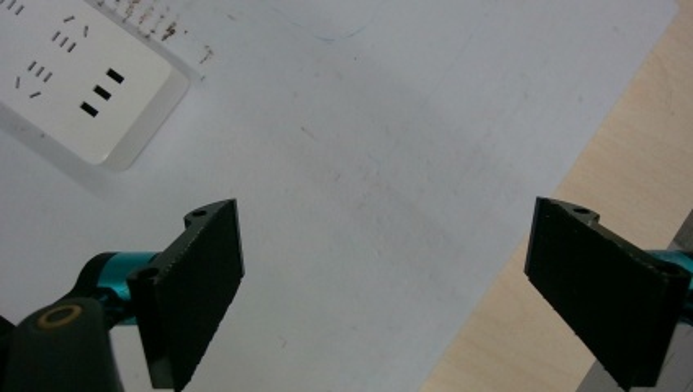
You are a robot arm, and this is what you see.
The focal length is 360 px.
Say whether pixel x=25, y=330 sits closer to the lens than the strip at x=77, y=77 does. yep
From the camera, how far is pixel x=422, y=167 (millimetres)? 263 millimetres
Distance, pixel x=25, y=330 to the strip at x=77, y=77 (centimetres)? 23.9 centimetres
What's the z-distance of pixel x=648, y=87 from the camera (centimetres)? 27.3 centimetres
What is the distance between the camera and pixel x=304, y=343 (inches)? 10.0 inches
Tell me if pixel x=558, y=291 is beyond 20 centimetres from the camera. nope
